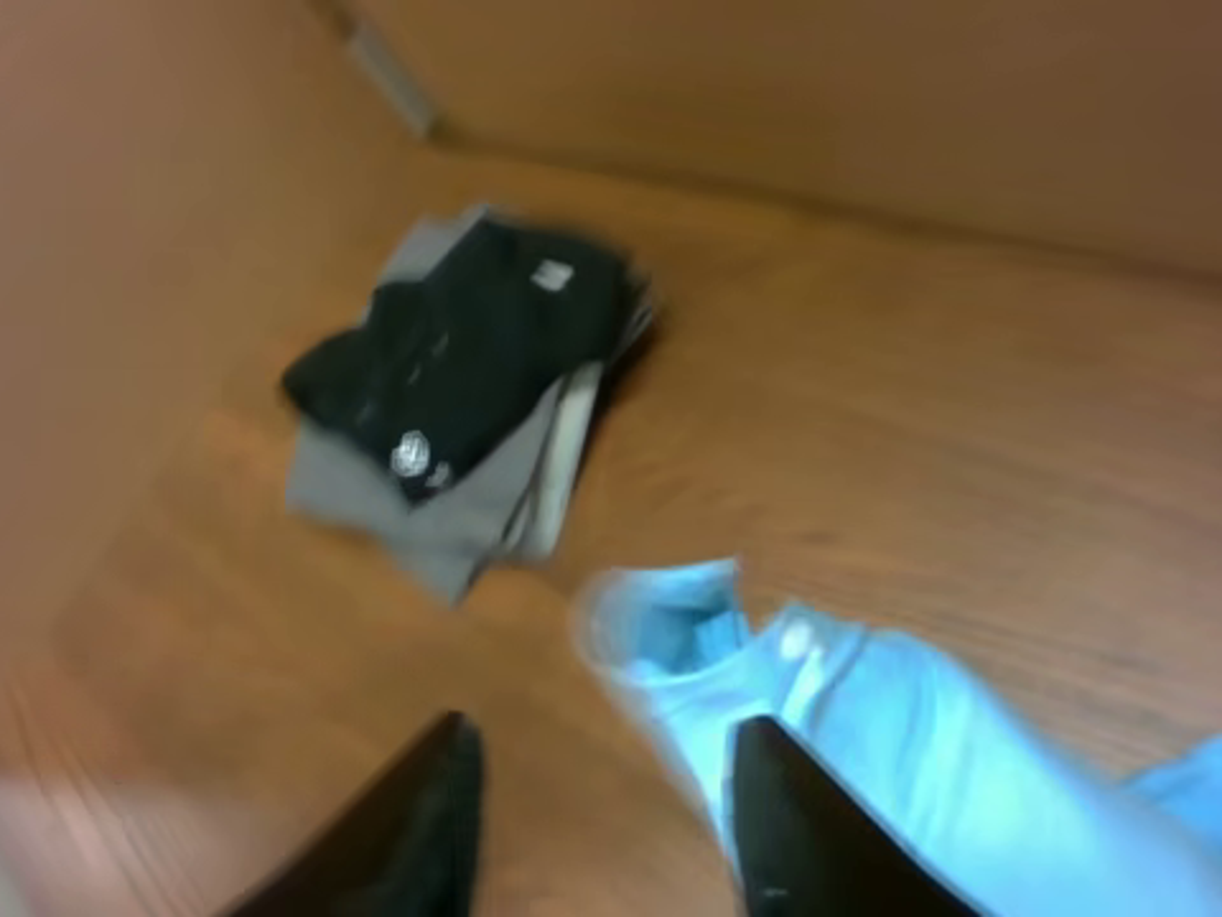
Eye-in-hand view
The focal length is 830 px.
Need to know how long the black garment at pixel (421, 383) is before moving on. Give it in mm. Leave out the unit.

231

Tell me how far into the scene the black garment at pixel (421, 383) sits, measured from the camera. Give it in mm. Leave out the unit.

610

